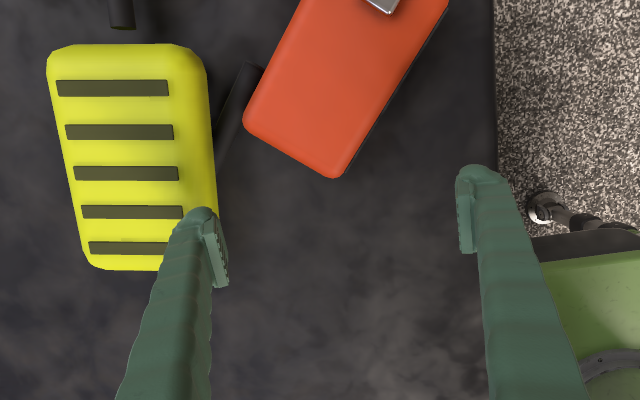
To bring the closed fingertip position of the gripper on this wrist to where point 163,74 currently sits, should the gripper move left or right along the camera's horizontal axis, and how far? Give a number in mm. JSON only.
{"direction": "left", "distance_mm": 106}

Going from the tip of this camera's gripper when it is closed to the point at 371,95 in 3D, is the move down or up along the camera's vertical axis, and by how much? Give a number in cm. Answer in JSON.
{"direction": "up", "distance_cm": 7.7}

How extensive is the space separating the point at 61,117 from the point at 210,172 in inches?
3.85

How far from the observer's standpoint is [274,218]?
0.996 ft

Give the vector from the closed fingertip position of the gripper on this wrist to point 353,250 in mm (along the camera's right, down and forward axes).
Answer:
(17, 31, 76)

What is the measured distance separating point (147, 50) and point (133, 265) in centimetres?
14.8

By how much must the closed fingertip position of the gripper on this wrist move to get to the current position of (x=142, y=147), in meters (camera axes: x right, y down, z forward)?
(-0.126, -0.044, 0.011)

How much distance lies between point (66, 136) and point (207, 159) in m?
0.089

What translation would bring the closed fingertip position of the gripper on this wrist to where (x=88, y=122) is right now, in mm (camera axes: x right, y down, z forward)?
(-158, -60, 7)

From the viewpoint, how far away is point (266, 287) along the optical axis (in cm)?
32.3

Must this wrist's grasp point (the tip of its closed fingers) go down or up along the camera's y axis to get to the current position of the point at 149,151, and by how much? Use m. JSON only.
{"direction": "up", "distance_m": 0.042}

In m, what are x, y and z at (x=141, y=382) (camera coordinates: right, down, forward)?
(-0.046, 0.047, 0.096)

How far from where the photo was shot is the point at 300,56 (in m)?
0.234

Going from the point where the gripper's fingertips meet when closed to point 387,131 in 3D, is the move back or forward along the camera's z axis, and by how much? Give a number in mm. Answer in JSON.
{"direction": "forward", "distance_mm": 47}

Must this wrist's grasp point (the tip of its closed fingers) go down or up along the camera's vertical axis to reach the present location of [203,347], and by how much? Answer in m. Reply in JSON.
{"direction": "down", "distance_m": 0.041}

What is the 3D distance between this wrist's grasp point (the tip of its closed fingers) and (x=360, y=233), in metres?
0.077

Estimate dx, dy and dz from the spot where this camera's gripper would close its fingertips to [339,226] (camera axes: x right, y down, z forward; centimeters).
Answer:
(0.5, 1.1, 7.0)

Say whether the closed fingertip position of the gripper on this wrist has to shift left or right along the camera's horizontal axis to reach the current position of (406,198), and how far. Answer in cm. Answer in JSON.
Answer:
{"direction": "right", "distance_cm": 5.7}

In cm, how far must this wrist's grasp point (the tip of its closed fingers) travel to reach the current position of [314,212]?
6.9

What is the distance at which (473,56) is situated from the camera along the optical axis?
10.34 inches
